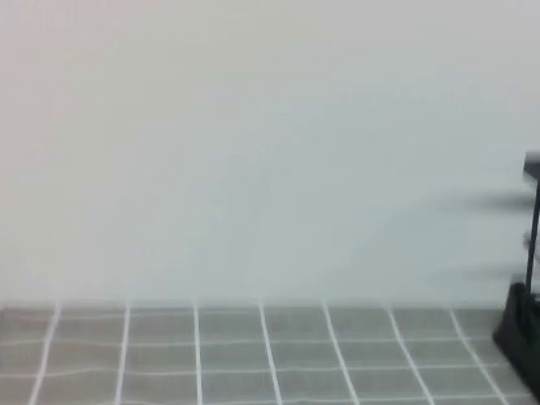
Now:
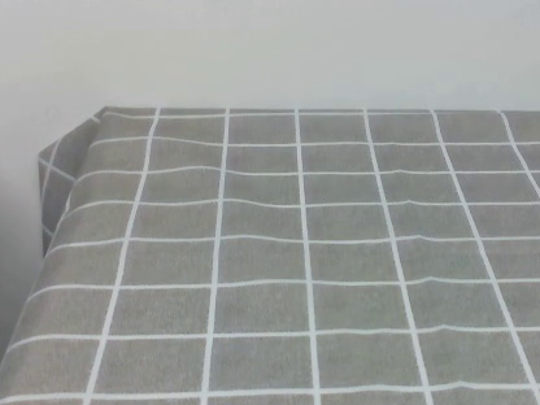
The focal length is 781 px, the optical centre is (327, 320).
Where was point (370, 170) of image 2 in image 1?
[266, 368]
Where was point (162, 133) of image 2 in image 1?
[61, 334]
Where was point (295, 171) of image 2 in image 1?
[193, 371]
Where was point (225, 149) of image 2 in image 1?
[124, 350]
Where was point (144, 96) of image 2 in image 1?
[45, 298]
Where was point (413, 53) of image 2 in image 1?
[304, 259]
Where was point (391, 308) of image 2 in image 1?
out of view
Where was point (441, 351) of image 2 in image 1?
out of view
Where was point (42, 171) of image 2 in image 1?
out of view
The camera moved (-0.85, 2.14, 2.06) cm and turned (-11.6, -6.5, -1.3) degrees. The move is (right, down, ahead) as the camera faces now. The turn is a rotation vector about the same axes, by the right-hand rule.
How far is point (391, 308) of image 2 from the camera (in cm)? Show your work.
Match in image 1: out of view, so can't triangulate
Estimated depth ≈ 39.9 cm
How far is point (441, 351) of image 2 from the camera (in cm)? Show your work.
Match in image 1: out of view, so can't triangulate
Estimated depth ≈ 37.4 cm
